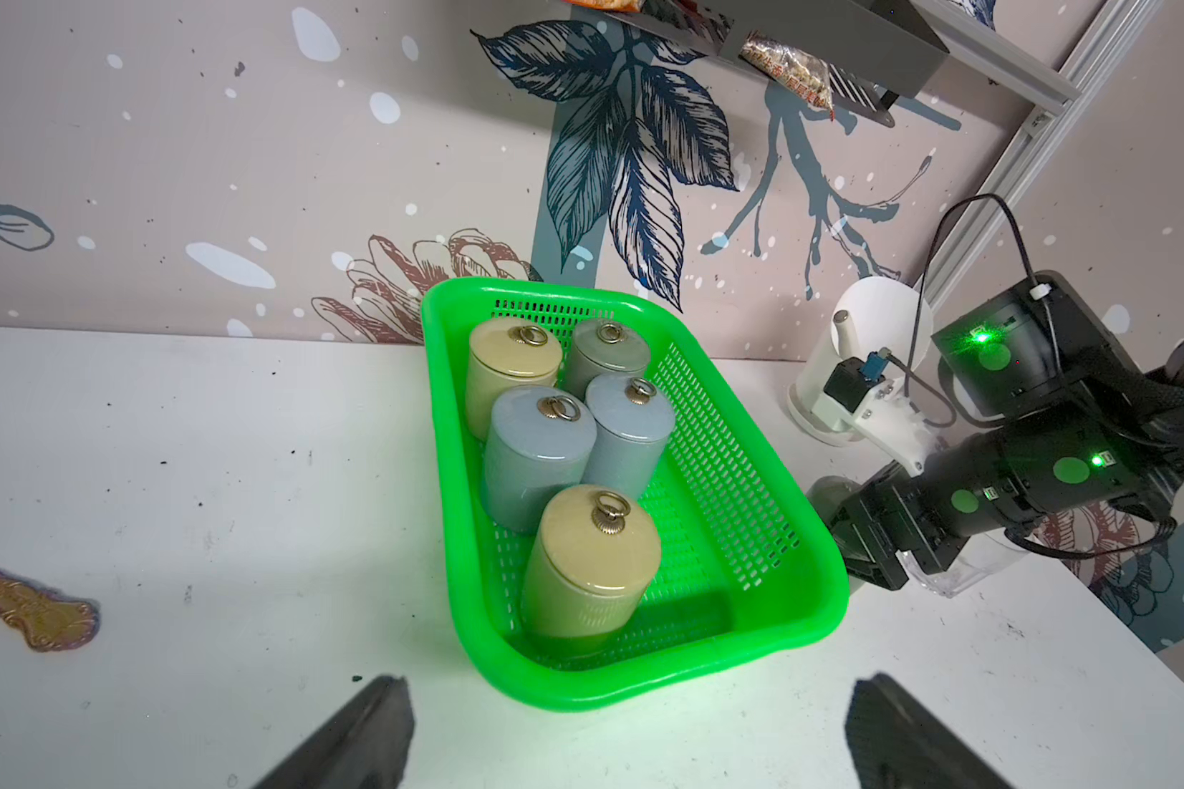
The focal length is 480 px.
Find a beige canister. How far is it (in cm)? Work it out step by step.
Position in the image: (595, 553)
Edge pixels: (533, 549), (647, 586)
Apparent size = √((647 - 533)² + (586 - 549)²) = 120 px
Real size ≈ 7.1 cm
Depth = focal length × real size / apparent size = 480 × 7.1 / 120 = 28.4 cm
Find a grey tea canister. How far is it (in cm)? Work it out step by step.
Position in the image: (543, 431)
Edge pixels: (524, 533), (549, 388)
Apparent size = √((549 - 524)² + (533 - 388)²) = 147 px
Real size ≈ 10.9 cm
Depth = focal length × real size / apparent size = 480 × 10.9 / 147 = 35.6 cm
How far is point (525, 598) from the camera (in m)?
0.32
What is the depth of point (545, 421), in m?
0.35
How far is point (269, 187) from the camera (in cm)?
42.7
